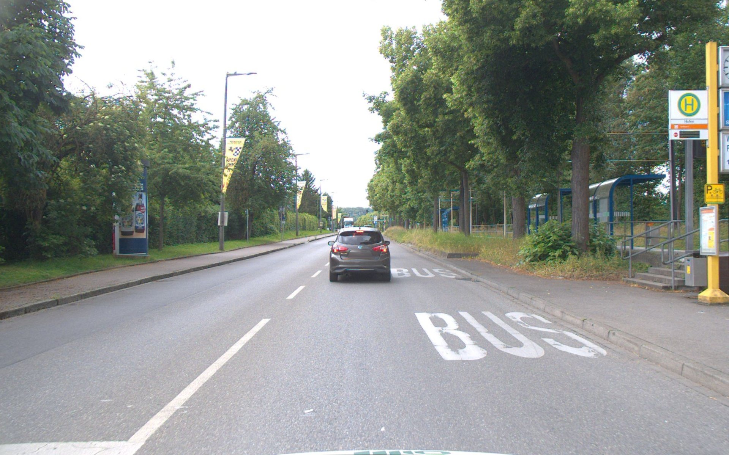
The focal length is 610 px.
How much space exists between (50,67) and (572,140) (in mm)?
15866

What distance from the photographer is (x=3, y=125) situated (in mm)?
12697

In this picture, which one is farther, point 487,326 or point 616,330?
point 487,326

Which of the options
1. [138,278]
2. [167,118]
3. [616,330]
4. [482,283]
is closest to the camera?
[616,330]

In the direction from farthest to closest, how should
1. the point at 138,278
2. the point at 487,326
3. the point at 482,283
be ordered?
1. the point at 138,278
2. the point at 482,283
3. the point at 487,326

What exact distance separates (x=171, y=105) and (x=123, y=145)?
9.68 m

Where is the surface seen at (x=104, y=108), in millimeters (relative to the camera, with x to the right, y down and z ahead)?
(-9662, -4001, 22289)

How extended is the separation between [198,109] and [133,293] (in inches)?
756

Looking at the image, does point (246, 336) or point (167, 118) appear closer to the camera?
point (246, 336)

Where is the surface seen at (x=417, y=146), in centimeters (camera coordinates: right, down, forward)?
(241, -378, 3133)

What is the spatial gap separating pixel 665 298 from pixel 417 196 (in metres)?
46.2

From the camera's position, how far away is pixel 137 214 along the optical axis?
84.1ft

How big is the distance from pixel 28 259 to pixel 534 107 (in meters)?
18.9

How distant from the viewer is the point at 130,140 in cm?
2222

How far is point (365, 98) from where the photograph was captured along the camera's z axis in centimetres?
3121

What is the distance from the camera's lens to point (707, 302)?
11.6 m

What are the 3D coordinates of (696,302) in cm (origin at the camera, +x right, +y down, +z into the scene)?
(619, 142, 1162)

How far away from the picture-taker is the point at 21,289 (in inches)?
620

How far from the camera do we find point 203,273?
72.7 feet

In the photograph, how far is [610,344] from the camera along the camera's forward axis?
821 centimetres

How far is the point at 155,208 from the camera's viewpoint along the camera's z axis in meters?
30.2

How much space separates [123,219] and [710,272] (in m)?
21.7

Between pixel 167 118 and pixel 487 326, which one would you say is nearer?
pixel 487 326
